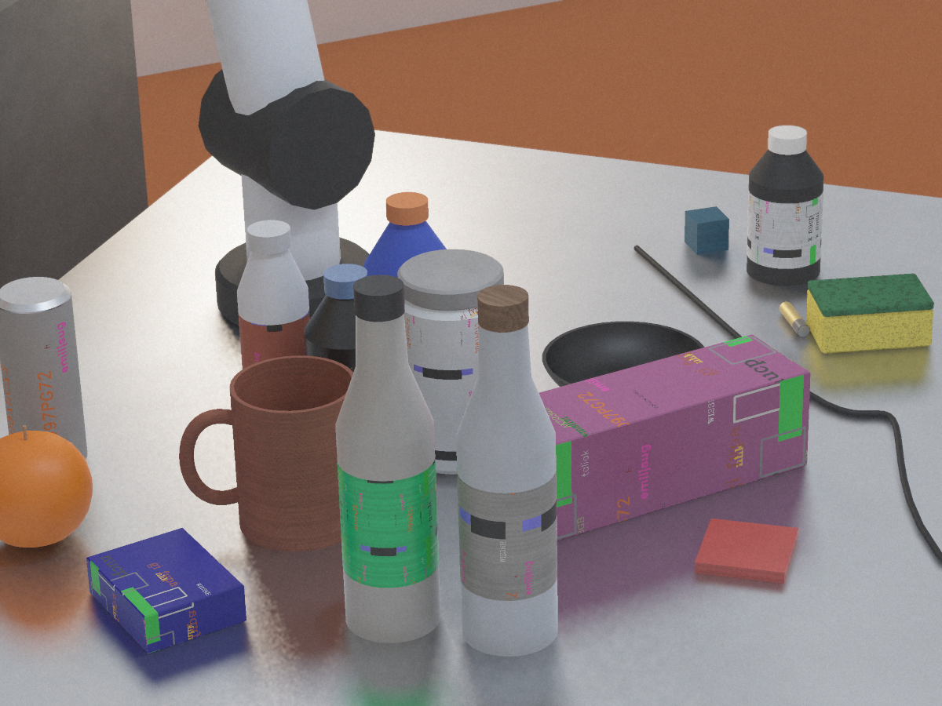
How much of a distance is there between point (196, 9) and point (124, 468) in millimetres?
3336

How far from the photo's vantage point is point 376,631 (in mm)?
1613

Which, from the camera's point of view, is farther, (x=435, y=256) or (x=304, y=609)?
(x=435, y=256)

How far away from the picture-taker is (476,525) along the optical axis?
1565mm

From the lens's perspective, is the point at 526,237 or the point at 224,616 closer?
the point at 224,616

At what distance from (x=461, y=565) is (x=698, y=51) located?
362.6 cm

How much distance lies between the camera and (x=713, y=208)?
214.8 centimetres

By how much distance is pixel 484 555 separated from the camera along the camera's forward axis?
157.1cm

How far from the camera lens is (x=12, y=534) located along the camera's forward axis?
66.95 inches

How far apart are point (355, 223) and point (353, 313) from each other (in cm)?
44.7

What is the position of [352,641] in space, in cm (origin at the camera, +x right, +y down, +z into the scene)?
(-7.4, 17.9, 161.8)

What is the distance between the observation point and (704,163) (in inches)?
180.90

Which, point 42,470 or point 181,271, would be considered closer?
point 42,470

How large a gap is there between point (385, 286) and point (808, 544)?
1.191 ft

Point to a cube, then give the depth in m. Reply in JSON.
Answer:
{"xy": [706, 230], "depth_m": 2.125}

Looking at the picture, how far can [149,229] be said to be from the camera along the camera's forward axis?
2.207 metres

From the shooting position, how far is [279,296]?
1810 millimetres

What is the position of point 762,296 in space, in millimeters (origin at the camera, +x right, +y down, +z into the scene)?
(231, -45, 2058)

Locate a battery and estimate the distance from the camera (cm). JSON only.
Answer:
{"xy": [794, 319], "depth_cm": 199.6}
